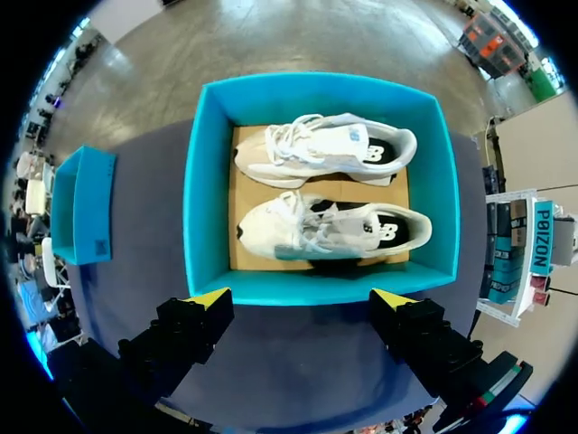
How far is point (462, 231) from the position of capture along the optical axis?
35.2cm

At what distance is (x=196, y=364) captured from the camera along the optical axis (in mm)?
332

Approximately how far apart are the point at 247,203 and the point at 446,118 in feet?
6.095

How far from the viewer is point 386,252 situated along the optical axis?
0.253m

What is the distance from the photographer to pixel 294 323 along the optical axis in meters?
0.340

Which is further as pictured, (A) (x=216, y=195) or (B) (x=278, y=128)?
(A) (x=216, y=195)

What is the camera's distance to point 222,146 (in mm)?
291

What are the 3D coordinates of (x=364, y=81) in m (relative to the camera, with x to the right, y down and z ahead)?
(0.090, -0.202, 0.209)

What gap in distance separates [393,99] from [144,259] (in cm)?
60.5

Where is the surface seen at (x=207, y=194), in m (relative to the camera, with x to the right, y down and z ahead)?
(-0.135, -0.039, 0.246)

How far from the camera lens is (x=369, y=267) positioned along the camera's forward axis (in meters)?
0.321

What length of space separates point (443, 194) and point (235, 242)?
1.207ft

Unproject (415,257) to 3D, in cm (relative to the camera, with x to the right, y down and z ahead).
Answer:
(22.1, 6.8, 31.7)

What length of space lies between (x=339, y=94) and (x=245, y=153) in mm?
173

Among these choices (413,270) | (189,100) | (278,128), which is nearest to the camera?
(278,128)

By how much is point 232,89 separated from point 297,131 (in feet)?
0.401

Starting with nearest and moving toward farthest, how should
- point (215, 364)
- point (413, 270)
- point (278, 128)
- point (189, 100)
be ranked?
point (278, 128) → point (413, 270) → point (215, 364) → point (189, 100)

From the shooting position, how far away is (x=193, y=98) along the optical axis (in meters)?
1.012

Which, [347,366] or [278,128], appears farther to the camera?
[347,366]

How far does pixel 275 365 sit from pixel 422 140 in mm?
551

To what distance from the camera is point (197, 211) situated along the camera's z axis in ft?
0.722

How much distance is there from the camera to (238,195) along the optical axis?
0.333m

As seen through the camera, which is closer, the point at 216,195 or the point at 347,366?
the point at 216,195
